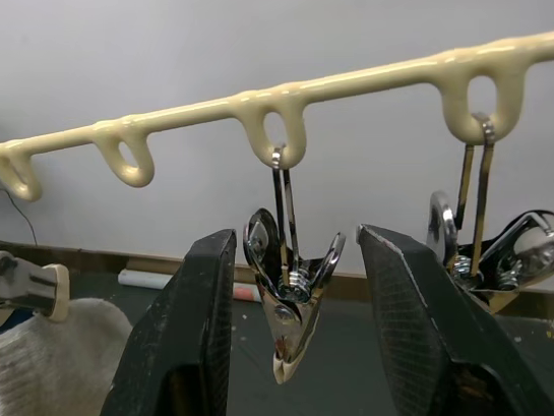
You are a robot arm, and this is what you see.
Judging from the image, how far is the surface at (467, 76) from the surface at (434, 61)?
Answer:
0.9 centimetres.
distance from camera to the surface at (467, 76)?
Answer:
9.9 centimetres.
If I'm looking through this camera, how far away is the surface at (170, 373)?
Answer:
6.0 centimetres.
